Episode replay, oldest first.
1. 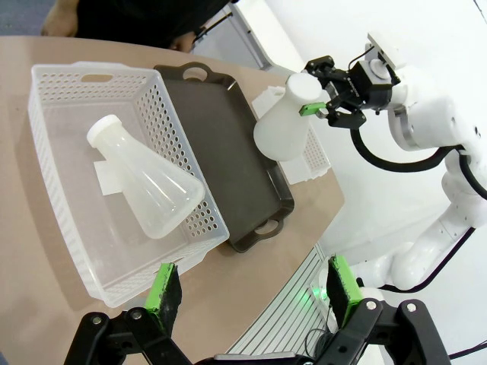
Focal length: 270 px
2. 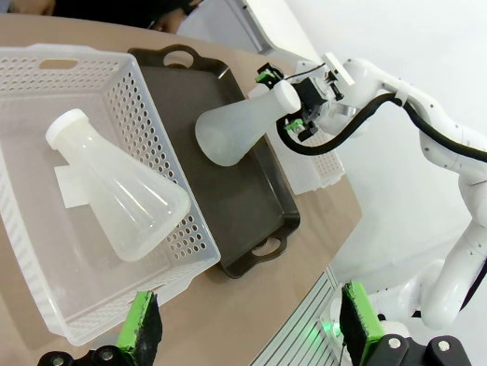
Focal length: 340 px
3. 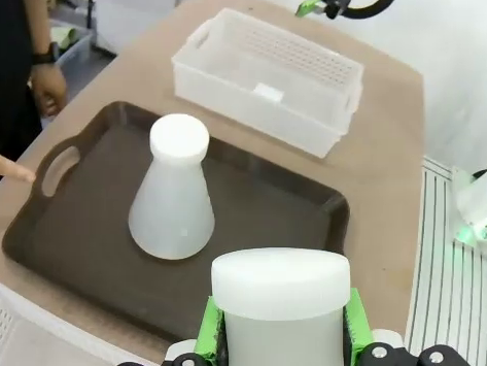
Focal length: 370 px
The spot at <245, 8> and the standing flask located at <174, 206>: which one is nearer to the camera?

The standing flask located at <174, 206>.

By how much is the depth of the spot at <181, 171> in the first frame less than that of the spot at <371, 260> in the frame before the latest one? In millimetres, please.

1282 mm.

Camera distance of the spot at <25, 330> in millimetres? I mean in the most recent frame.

346 mm.

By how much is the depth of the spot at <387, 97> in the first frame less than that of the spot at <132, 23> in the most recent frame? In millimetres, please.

1555 mm.

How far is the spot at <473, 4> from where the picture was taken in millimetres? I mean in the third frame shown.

1055 mm.

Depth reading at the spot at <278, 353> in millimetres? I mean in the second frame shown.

710 mm.

